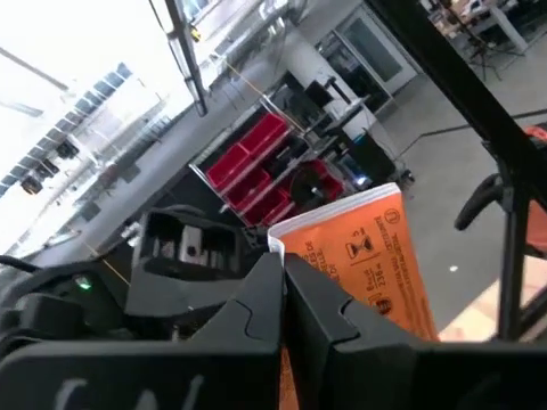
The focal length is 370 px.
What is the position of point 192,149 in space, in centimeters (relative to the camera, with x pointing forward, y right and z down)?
(480.4, -108.0, -72.8)

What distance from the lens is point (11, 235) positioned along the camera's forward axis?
3.897 meters

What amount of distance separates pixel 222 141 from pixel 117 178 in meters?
1.456

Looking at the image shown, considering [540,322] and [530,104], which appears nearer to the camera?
[540,322]

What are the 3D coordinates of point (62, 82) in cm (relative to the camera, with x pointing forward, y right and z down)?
(322.1, -192.8, -111.8)

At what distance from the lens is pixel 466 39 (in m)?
4.834

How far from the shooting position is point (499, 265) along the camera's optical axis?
6.714 ft

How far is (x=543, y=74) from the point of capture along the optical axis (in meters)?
3.594

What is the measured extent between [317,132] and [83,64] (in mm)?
2386

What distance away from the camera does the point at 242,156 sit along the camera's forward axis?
13.875 ft

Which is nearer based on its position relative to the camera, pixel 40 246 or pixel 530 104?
pixel 530 104

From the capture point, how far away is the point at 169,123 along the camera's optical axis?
15.479ft

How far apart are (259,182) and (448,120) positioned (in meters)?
2.346

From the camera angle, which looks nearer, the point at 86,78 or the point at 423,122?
the point at 86,78

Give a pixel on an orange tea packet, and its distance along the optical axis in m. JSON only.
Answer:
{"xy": [370, 264], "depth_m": 0.118}

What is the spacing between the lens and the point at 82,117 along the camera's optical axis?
3606 mm

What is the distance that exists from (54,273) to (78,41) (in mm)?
3356

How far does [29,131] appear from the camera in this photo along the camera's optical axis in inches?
128.56
